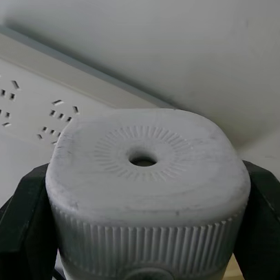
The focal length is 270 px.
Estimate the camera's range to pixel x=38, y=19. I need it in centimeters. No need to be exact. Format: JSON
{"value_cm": 16}

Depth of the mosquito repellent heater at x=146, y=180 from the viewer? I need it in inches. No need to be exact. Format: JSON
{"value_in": 3}

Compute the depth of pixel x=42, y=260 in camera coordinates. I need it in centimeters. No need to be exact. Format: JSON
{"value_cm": 7}

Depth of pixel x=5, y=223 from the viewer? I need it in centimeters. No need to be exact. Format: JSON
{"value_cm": 6}

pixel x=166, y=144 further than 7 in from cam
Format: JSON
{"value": false}

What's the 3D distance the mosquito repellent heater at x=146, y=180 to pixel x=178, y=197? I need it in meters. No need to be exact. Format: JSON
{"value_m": 0.01}

